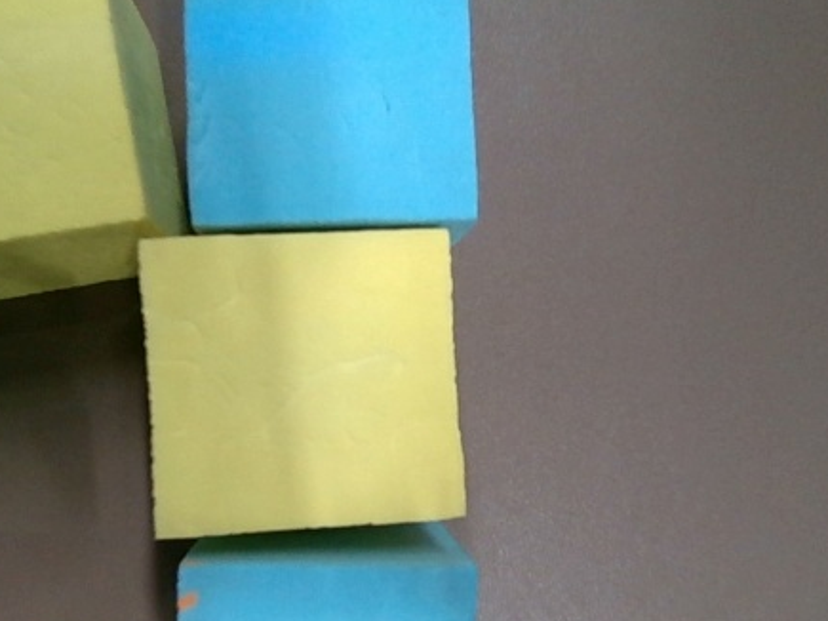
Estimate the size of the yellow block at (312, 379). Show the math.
Real size ~ 6.0 cm
Edges: (151, 389), (453, 371)
Size in pixels = sqrt((453 - 151)**2 + (389 - 371)**2) = 303 px
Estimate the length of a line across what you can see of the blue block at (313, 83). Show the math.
Real size ~ 5.8 cm
Edges: (187, 83), (471, 83)
Size in pixels = 471 - 187 = 284 px
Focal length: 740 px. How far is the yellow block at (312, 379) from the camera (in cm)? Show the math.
Distance = focal length * real size / size in pixels = 740 * 6.0 / 303 = 14.7 cm
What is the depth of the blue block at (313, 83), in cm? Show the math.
Distance = focal length * real size / size in pixels = 740 * 5.8 / 284 = 15.1 cm
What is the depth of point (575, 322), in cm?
21.5
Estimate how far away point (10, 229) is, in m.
0.143
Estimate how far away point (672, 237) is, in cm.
21.8
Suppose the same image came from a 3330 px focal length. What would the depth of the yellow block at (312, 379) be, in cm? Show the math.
Distance = focal length * real size / size in pixels = 3330 * 6.0 / 303 = 65.9 cm
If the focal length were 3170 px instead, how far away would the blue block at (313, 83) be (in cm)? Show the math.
Distance = focal length * real size / size in pixels = 3170 * 5.8 / 284 = 64.7 cm
